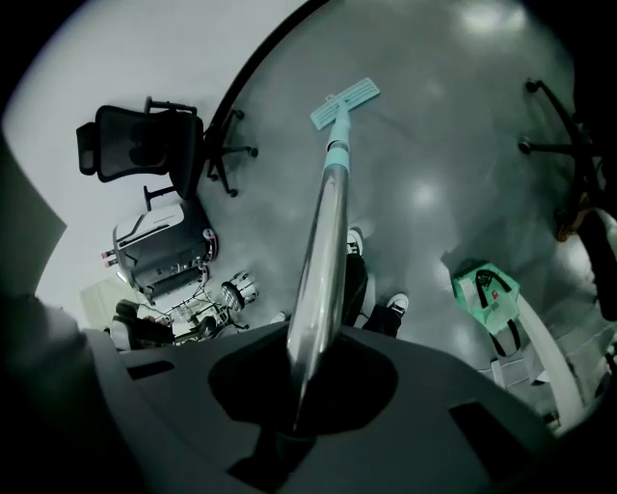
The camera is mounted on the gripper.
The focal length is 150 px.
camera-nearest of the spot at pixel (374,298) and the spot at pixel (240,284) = the spot at pixel (374,298)
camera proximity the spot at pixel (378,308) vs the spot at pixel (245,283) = the spot at pixel (378,308)
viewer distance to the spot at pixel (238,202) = 1.133 m
